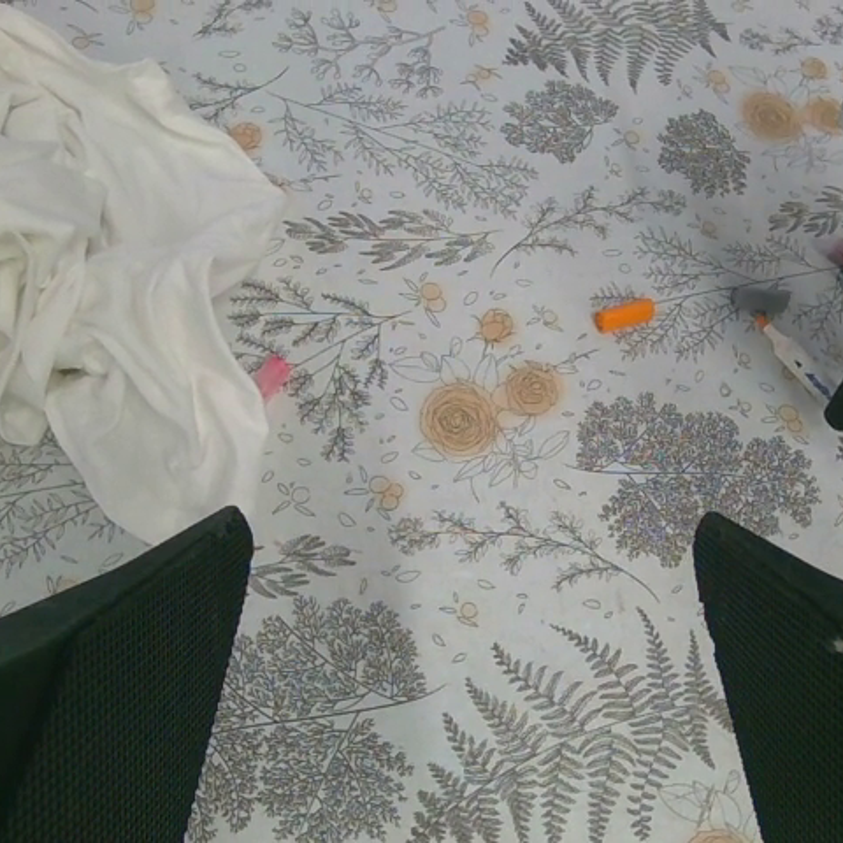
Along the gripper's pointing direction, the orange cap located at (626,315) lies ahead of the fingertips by 22.2 cm.
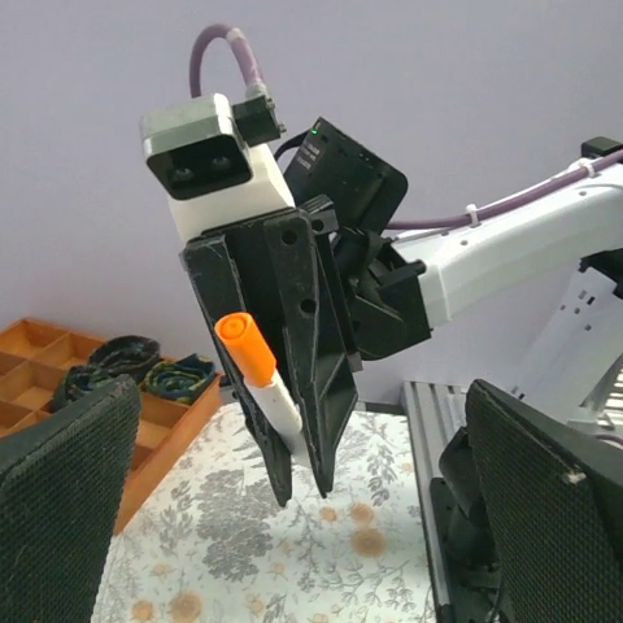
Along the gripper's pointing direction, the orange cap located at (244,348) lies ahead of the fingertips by 2.8 cm.
